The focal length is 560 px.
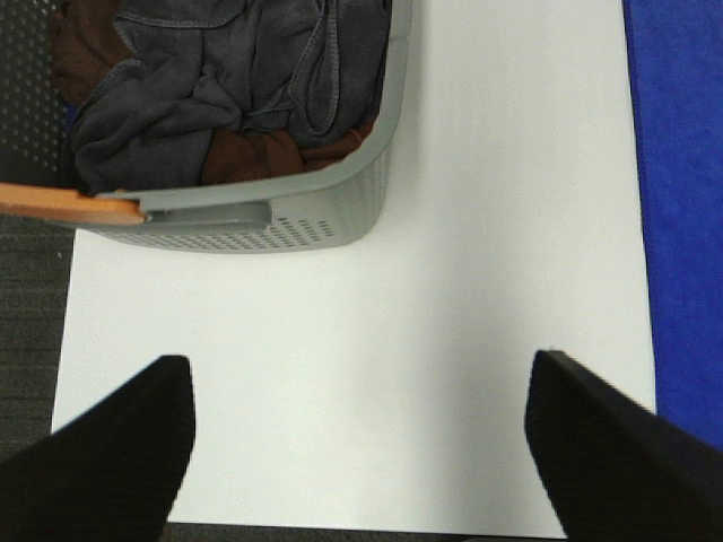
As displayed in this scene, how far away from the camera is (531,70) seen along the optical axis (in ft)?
1.468

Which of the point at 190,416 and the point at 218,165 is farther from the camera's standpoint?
the point at 218,165

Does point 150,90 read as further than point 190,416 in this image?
Yes

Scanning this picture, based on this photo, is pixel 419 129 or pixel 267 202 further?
pixel 419 129

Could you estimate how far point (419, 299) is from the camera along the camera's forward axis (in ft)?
1.365

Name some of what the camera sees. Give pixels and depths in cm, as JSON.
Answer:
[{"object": "blue towel", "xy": [682, 202], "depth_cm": 41.8}, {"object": "grey perforated basket", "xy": [327, 209], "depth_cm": 29.4}]

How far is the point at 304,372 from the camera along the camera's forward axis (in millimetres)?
410

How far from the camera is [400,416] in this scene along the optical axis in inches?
15.74

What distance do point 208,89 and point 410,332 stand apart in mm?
230

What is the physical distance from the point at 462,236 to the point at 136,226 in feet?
0.764

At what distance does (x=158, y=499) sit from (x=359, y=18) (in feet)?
1.210

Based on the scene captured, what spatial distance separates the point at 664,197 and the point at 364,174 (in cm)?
28.0

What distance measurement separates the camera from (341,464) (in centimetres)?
39.6

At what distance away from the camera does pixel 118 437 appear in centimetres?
8.5

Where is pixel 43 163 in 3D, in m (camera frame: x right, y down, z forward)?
(-0.211, -0.056, 0.376)

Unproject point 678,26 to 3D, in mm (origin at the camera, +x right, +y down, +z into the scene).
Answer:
(254, -175, 447)

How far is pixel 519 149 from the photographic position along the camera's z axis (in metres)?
0.435

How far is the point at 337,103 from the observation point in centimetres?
40.9
